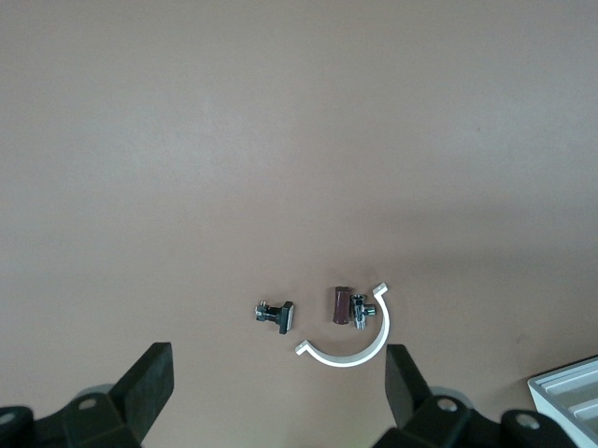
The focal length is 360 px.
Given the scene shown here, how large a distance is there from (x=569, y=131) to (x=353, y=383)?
22.67 inches

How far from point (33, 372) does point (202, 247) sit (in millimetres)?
421

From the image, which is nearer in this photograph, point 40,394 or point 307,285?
point 307,285

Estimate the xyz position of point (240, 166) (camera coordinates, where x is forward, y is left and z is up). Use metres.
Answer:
(0.622, 0.105, 0.106)

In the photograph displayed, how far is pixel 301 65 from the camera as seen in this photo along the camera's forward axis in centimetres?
59.4

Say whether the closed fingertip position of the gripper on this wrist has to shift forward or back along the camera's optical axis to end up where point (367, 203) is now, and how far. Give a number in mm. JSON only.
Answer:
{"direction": "forward", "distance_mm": 461}

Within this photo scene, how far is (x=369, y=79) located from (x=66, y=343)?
2.395ft

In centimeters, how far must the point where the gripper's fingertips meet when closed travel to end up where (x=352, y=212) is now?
48.2

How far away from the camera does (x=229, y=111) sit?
0.608 metres

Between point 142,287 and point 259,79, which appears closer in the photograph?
point 259,79

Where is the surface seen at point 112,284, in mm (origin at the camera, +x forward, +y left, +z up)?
(662, 348, -103)

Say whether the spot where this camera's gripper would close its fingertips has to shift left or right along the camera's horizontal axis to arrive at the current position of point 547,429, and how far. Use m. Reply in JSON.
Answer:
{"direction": "right", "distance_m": 0.074}

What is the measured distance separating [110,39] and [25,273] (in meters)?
0.446

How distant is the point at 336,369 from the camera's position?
67.2 centimetres

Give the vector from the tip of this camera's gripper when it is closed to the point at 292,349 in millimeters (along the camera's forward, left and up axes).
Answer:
(505, 6, -163)

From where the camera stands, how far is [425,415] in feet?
0.341

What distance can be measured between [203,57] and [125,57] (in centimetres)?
13.1

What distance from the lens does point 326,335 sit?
2.177 ft

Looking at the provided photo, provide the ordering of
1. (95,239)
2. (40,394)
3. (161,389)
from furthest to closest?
(40,394) > (95,239) > (161,389)

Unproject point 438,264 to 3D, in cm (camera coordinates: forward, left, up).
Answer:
(63.7, -24.1, -6.5)

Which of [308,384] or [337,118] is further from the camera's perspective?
[308,384]

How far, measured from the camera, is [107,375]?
68.9 centimetres

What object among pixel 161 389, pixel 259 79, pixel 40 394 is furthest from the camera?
pixel 40 394

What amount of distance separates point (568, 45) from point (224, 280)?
69.1 centimetres

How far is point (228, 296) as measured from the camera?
0.658 meters

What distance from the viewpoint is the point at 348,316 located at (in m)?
0.633

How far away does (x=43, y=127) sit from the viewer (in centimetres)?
62.1
